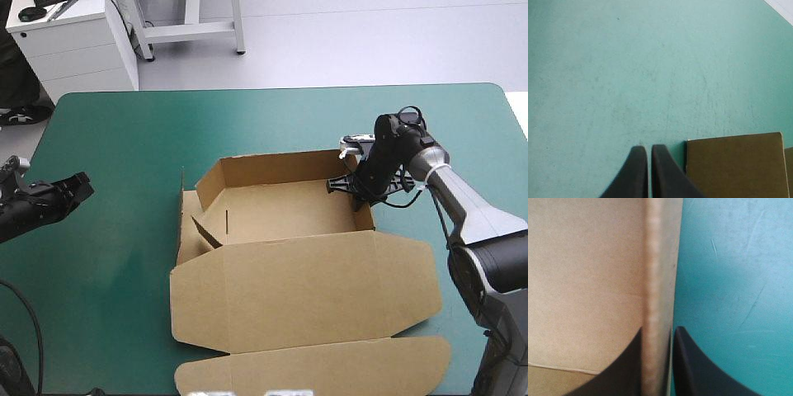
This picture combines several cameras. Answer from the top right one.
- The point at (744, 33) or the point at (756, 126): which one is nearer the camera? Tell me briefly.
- The point at (756, 126), it seems.
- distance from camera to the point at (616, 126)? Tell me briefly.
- Approximately 10.9 inches.
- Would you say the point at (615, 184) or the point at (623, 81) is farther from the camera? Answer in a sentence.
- The point at (623, 81) is more distant.
